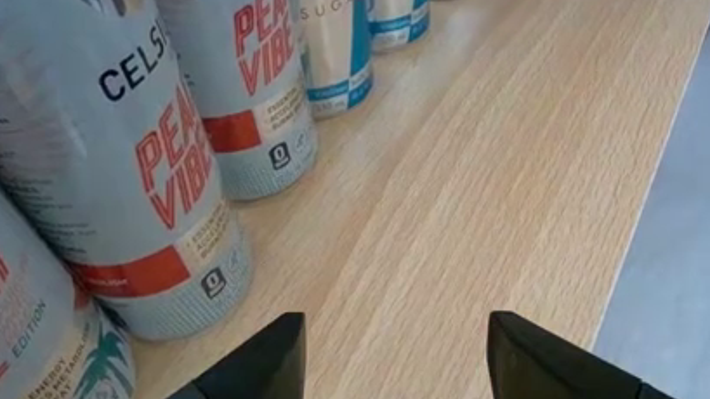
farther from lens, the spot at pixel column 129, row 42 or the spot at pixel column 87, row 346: The spot at pixel column 87, row 346
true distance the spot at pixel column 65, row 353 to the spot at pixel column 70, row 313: 0.4 inches
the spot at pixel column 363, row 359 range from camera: 7.1 inches
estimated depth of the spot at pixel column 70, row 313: 5.7 inches
